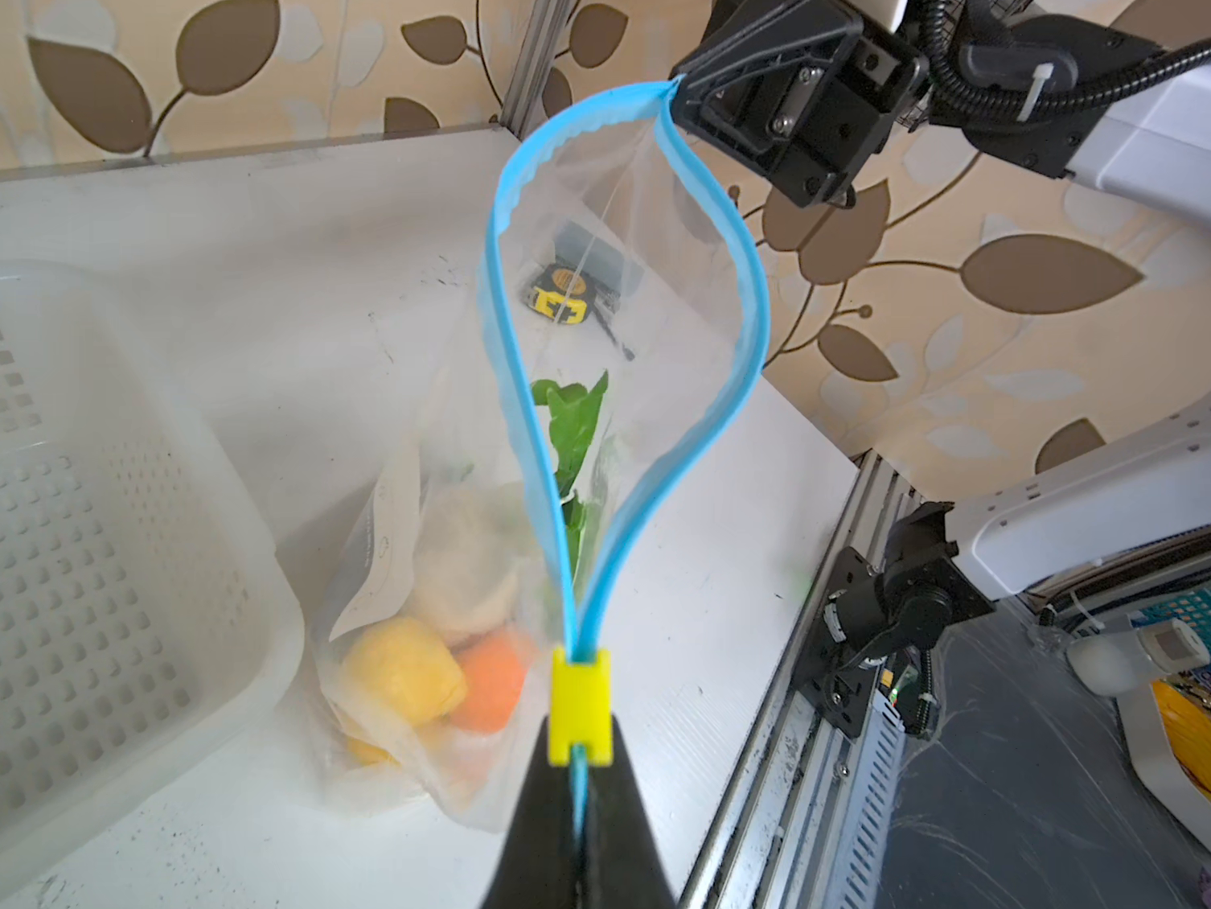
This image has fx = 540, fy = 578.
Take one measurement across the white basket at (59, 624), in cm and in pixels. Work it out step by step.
True size ≈ 26.5 cm
Edge pixels: (56, 270), (56, 859)
Apparent size = 859 - 270 = 589 px
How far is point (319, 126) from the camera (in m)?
0.632
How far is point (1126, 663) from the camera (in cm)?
63.8
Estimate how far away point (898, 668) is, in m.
0.539
